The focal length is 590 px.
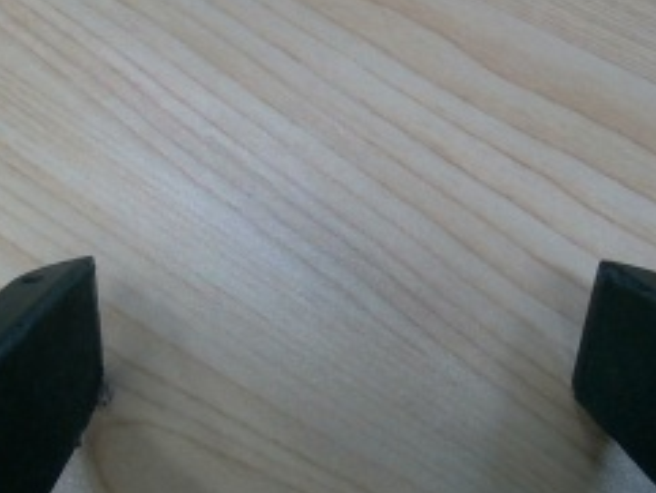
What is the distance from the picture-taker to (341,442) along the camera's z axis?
0.316 ft

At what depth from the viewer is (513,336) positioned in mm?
108

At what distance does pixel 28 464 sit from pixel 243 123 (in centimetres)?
8.2

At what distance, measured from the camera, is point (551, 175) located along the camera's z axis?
4.92 inches

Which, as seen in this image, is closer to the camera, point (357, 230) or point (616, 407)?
point (616, 407)

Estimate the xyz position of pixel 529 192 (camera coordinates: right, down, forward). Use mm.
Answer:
(40, -11, 123)

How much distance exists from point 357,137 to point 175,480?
0.250 feet

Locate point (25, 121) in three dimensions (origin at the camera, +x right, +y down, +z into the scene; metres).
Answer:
(-0.066, -0.027, 0.124)

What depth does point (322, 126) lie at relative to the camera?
12.8cm

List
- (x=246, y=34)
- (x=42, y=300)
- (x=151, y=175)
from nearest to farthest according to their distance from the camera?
1. (x=42, y=300)
2. (x=151, y=175)
3. (x=246, y=34)

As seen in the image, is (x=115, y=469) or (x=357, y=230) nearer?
(x=115, y=469)

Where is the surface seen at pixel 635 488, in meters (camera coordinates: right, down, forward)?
(0.049, 0.039, 0.096)

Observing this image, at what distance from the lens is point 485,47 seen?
14.2 centimetres

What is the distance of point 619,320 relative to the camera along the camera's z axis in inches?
3.26

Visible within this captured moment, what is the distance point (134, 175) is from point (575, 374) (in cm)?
9.0

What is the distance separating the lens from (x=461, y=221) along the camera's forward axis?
0.388ft

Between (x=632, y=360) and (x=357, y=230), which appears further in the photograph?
(x=357, y=230)

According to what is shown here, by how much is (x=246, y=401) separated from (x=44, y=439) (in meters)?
0.036

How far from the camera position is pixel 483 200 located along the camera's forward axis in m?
0.121

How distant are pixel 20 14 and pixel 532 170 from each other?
12.4 centimetres

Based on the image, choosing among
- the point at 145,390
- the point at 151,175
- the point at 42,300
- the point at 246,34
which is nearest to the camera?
the point at 42,300

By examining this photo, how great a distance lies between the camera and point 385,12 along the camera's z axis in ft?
0.478

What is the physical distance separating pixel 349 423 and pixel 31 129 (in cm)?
9.0
